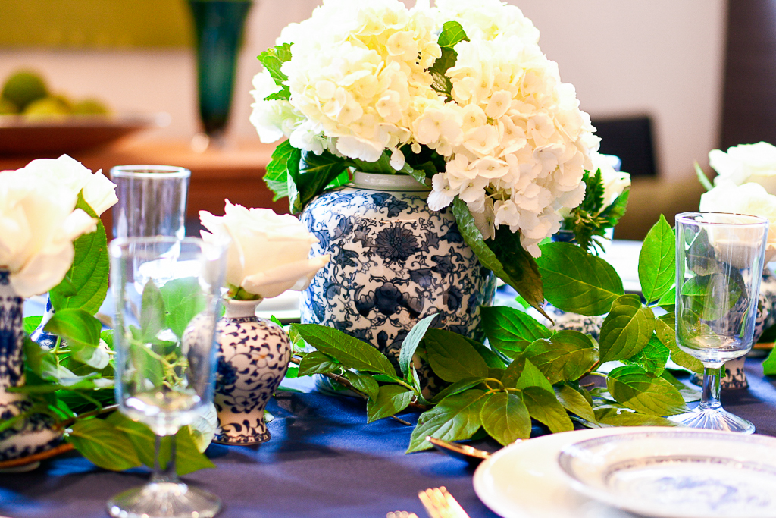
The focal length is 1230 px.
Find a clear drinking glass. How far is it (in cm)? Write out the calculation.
Position in the image: (716, 302)
Edge pixels: (711, 428), (721, 214)
Size in pixels = sqrt((721 - 711)^2 + (428 - 214)^2) = 214 px
True size ≈ 16.2 cm
Distance from the camera = focal length * true size / size in pixels = 1230 * 16.2 / 214 = 93.1 cm
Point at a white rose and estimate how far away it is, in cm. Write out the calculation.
Position in the image: (264, 249)
Edge pixels: (199, 214), (313, 276)
Size in pixels = sqrt((313 - 199)^2 + (276 - 214)^2) = 130 px
True size ≈ 9.3 cm
Distance from the camera = focal length * true size / size in pixels = 1230 * 9.3 / 130 = 88.0 cm
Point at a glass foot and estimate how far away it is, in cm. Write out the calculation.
Position in the image: (713, 420)
Edge pixels: (669, 416), (753, 425)
Size in pixels = sqrt((753 - 669)^2 + (425 - 416)^2) = 84 px
True size ≈ 6.6 cm
Distance from the camera = focal length * true size / size in pixels = 1230 * 6.6 / 84 = 96.6 cm
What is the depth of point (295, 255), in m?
0.891
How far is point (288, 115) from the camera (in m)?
1.023
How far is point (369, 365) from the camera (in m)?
0.958
